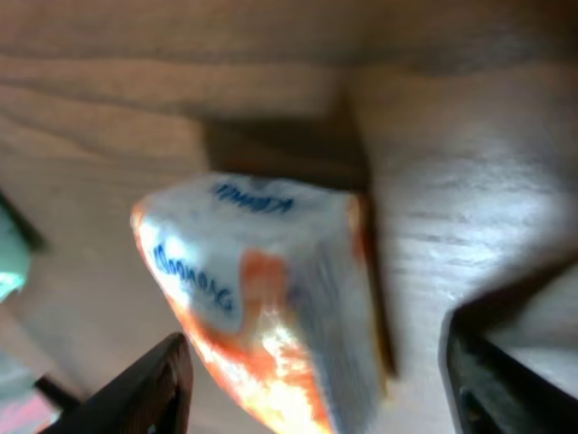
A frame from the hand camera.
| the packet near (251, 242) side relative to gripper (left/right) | left |
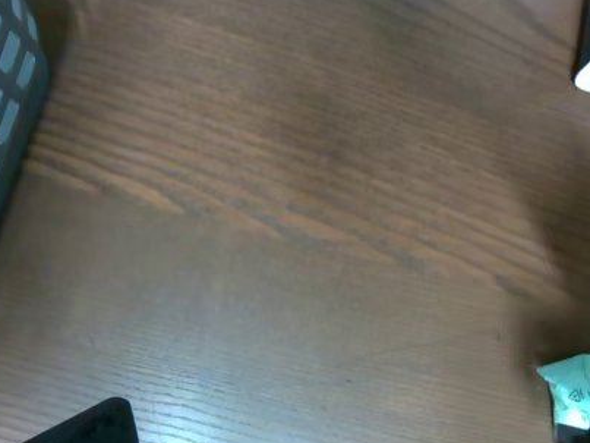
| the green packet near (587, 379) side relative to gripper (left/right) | right |
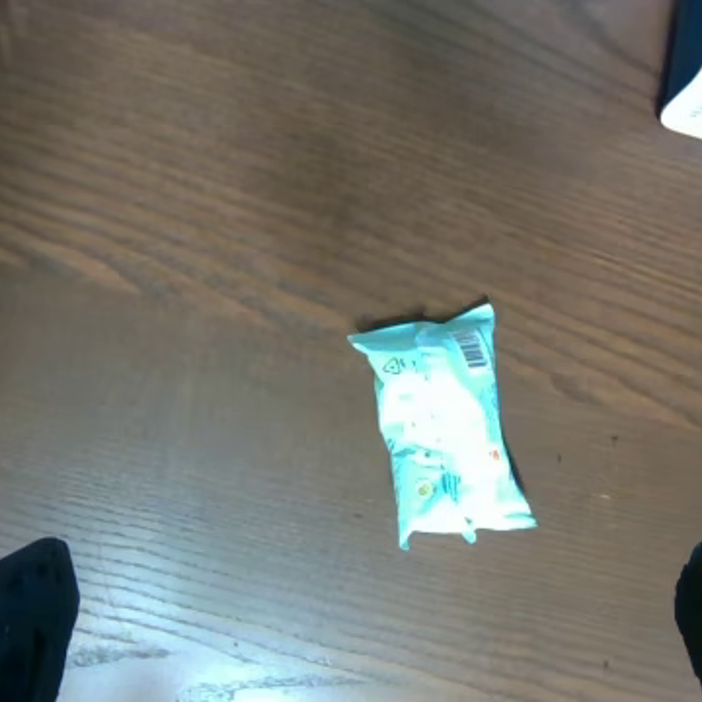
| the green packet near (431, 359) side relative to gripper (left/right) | right |
